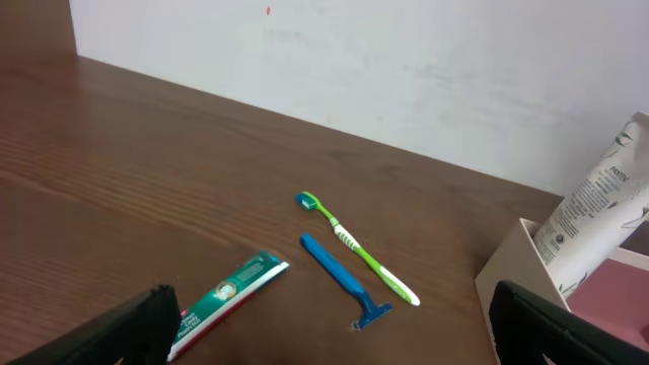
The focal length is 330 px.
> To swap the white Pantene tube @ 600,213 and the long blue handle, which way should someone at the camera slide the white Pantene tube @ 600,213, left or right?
left
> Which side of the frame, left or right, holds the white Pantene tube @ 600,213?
right
